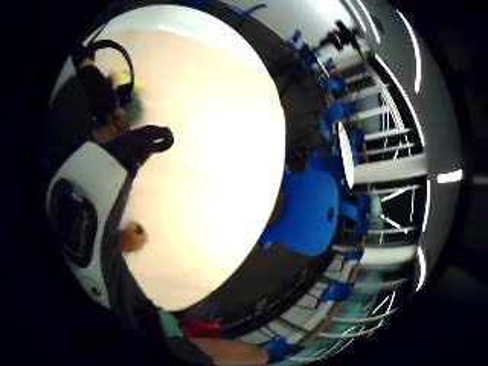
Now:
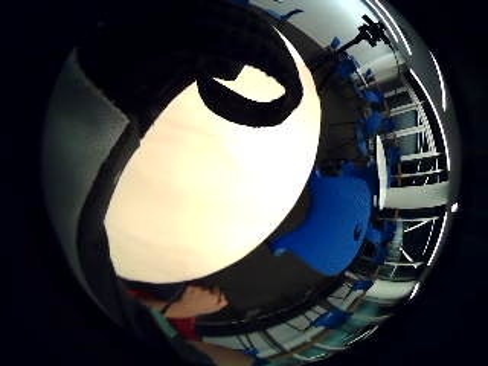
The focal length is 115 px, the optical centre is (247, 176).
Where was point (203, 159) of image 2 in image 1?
[195, 198]
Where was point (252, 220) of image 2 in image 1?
[244, 233]
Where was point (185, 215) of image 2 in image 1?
[193, 247]
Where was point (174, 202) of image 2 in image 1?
[181, 239]
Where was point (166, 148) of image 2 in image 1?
[161, 198]
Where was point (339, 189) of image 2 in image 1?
[308, 183]
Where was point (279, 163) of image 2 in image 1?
[256, 182]
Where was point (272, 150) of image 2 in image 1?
[248, 173]
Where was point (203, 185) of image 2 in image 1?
[201, 219]
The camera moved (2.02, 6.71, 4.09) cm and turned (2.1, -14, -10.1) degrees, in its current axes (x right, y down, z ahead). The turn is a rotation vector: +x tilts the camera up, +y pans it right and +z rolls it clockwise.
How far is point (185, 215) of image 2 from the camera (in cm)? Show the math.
Same point in image 1: (193, 247)
Lens distortion: too large to triangulate
Depth ~ 17.2 cm
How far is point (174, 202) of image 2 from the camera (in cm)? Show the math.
Same point in image 1: (181, 239)
Lens distortion: too large to triangulate
Depth ~ 16.5 cm
